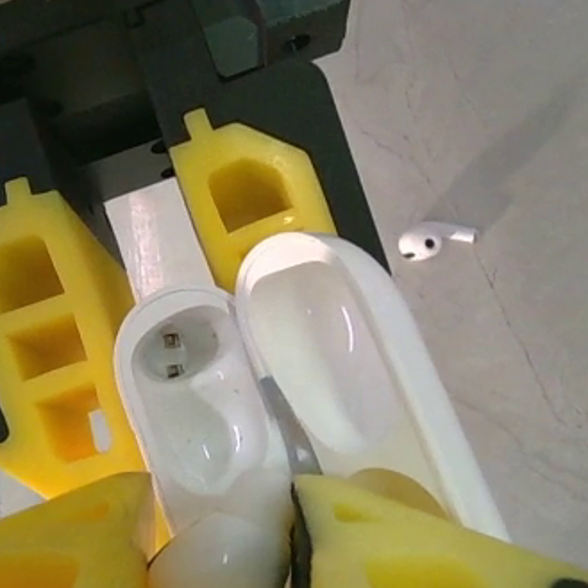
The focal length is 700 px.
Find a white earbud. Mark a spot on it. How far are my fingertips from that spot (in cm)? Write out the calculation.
Where the fingertips would meet: at (222, 513), depth ≈ 9.3 cm
White earbud: at (424, 238), depth ≈ 29.1 cm
Ahead = object depth - fingertip depth = 29.1 - 9.3 = 19.8 cm
Right of the fingertips ≈ 8.7 cm
Down from the fingertips ≈ -3.9 cm
Total distance = √(ahead² + right² + down²) = √(19.8² + 8.7² + (-3.9)²) = 22.0 cm
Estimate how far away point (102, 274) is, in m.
0.109
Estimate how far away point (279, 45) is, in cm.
13.6
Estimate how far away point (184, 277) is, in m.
0.344
